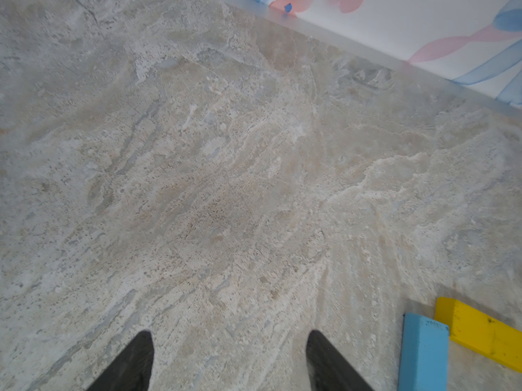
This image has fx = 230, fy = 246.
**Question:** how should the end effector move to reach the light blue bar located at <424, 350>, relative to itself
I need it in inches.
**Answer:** right by 6.0 / down by 3.4 / forward by 2.1

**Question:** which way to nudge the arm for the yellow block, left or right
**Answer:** right

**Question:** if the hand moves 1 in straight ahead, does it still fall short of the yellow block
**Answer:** Yes.

